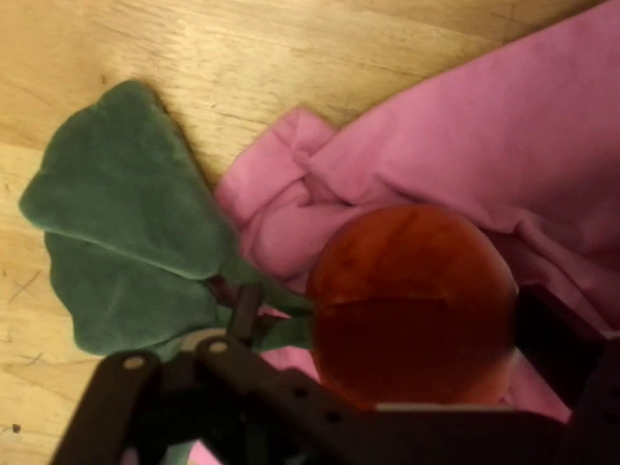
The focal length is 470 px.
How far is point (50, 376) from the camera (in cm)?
23.6
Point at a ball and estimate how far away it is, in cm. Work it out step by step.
Position in the image: (416, 272)
Edges: (314, 307), (515, 302)
Size in the image = √((515 − 314)² + (307 − 302)²) = 201 px
Real size ≈ 6.5 cm
Depth = focal length × real size / size in the image = 470 × 6.5 / 201 = 15.2 cm
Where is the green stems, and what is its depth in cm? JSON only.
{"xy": [280, 291], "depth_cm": 17.4}
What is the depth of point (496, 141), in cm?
18.0
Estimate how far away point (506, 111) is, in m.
0.176
